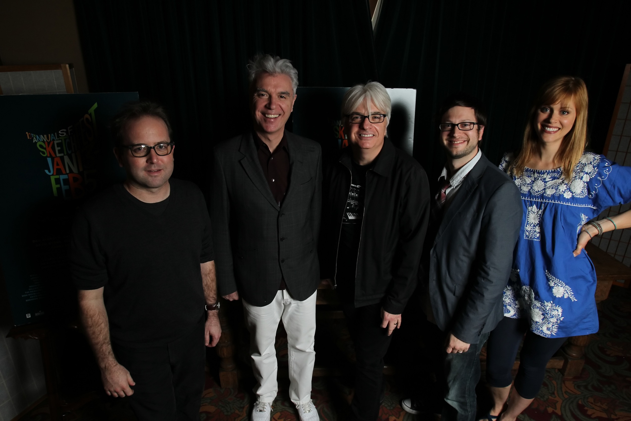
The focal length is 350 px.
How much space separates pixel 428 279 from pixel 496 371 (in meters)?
0.63

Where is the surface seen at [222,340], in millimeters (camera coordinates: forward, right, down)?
(2156, -576, 809)

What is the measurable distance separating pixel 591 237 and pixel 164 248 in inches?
72.9

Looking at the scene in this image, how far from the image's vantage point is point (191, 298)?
152 cm

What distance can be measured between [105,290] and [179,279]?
0.90ft

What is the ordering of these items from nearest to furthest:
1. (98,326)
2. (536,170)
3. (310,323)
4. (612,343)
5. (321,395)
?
(98,326) < (536,170) < (310,323) < (321,395) < (612,343)

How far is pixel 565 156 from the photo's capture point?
1.54 metres

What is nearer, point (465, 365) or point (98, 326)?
point (98, 326)

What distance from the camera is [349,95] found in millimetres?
1651

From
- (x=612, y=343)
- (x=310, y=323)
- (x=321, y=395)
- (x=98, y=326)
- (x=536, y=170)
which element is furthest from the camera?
(x=612, y=343)

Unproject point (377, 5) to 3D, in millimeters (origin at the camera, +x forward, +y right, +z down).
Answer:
(2590, 462, -1530)

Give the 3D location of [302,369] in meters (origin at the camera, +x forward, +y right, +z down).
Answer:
(1.96, -0.07, 0.90)

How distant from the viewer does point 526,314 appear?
1674 mm

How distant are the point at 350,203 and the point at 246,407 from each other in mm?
1471

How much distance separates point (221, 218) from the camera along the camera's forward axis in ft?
5.50

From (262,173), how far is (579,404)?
242cm

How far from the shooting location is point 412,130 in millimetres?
2365

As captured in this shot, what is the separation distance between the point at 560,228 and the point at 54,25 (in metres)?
3.16

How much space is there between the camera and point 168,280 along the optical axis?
55.7 inches

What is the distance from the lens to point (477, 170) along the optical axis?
58.5 inches

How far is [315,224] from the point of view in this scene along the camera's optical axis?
5.95 feet

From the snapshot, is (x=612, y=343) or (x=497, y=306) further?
(x=612, y=343)

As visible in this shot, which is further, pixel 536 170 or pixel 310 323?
pixel 310 323
